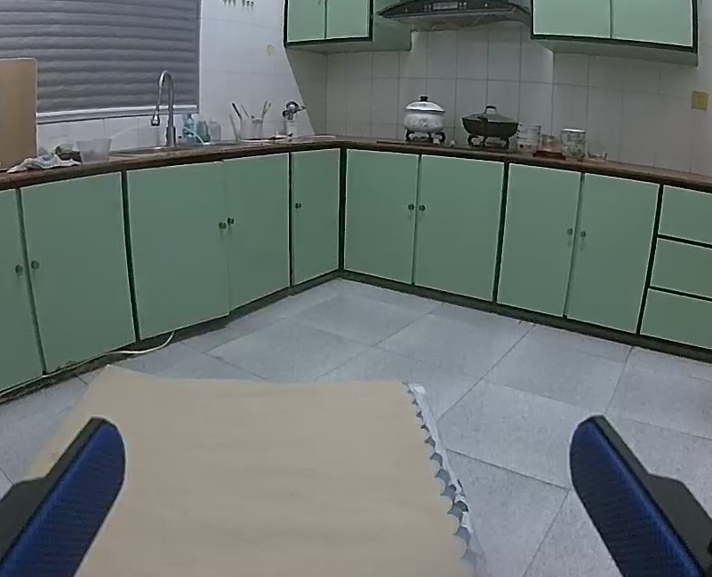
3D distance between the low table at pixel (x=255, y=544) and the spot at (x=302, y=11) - 316 cm
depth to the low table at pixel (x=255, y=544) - 55 cm
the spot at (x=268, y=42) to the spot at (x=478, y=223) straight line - 167 cm
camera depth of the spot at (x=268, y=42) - 303 cm
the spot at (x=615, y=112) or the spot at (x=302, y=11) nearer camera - the spot at (x=615, y=112)
